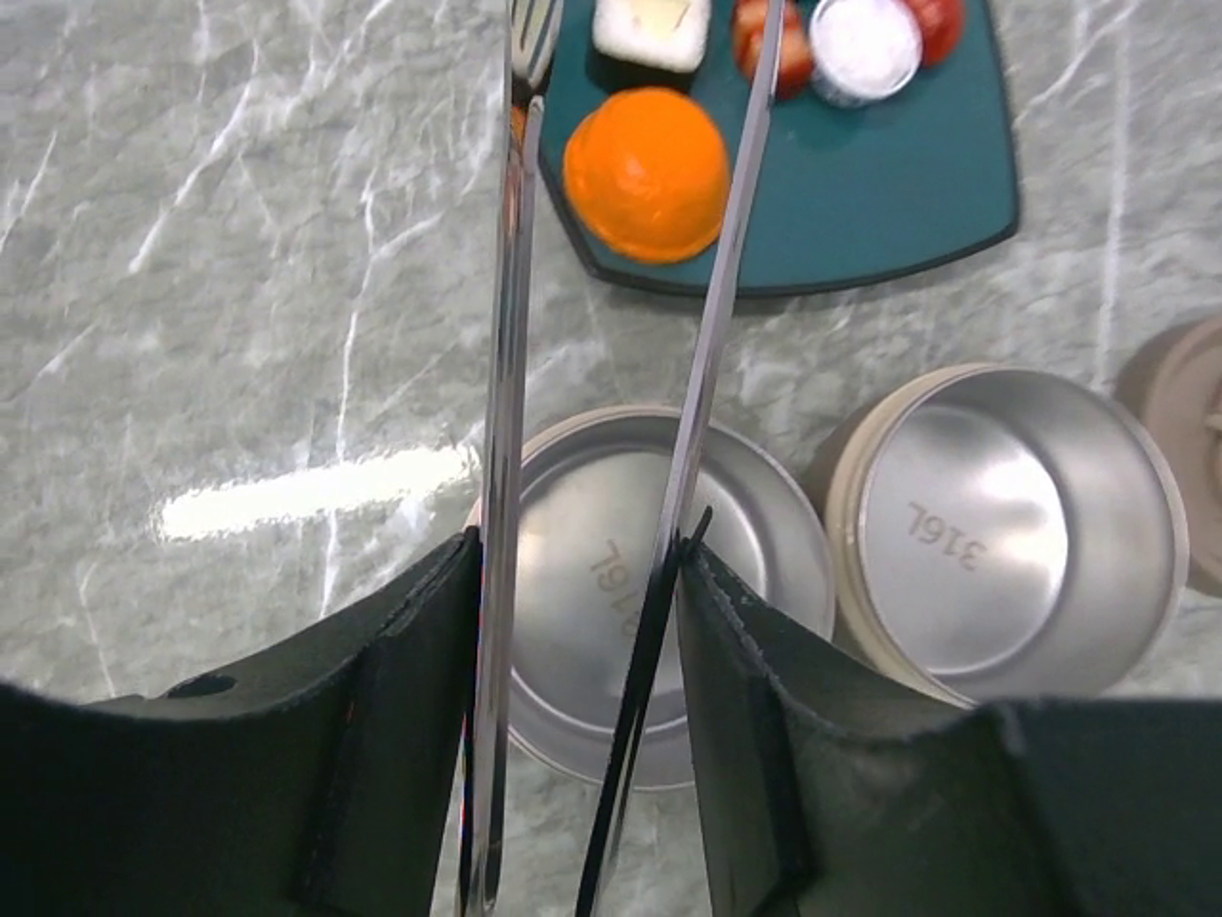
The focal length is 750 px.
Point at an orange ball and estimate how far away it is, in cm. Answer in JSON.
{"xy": [646, 161], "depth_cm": 24.4}
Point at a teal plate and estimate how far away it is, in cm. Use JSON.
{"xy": [902, 186], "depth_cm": 28.4}
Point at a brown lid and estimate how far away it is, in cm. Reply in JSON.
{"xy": [1169, 386], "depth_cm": 29.0}
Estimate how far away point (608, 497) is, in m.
0.26
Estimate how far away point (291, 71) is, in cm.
27.5
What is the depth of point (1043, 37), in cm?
31.4
